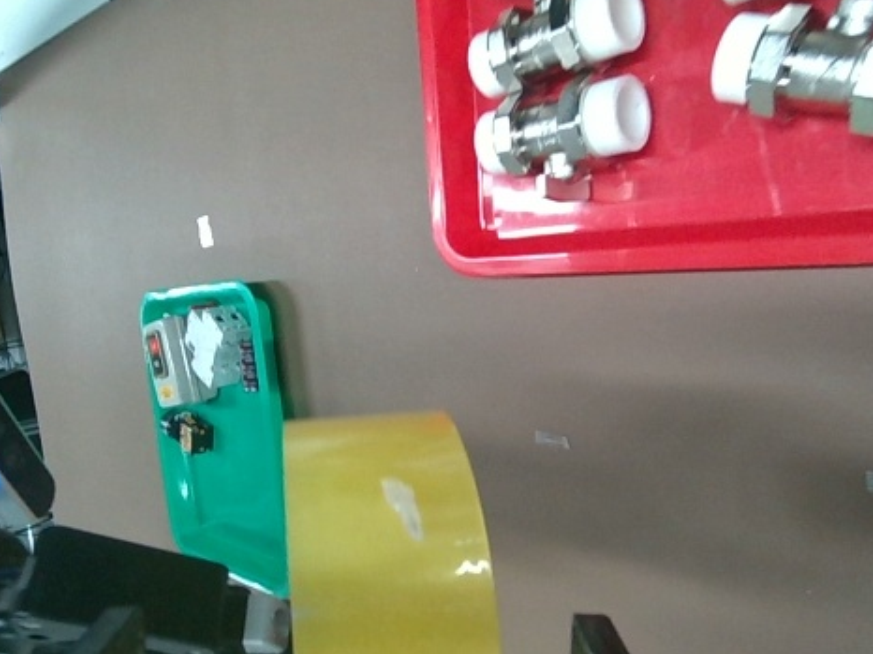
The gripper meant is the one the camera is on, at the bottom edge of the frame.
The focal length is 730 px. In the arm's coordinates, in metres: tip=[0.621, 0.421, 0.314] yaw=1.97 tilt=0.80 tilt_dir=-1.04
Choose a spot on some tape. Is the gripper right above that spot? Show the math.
Tape: at (392, 587)
Where the gripper would land: (815, 386)
Error right in the image ≈ -0.026 m
Error up in the image ≈ -0.014 m
Image right, in the arm's axes = (cos(yaw), sin(yaw)) = (cos(1.97), sin(1.97)) = (-0.389, 0.921)
Image up, in the arm's axes = (-sin(yaw), cos(yaw)) = (-0.921, -0.389)
Move = error right × image right + error up × image up = -0.026 × (-0.389, 0.921) + (-0.014) × (-0.921, -0.389) = (0.023, -0.018) m
Target = tip + move = (0.621, 0.421) + (0.023, -0.018) = (0.644, 0.403) m
Length of the move = √(0.023² + (-0.018)²) = 0.029 m
Lined up (within 0.02 m)? 0.029 ≥ 0.02, so no
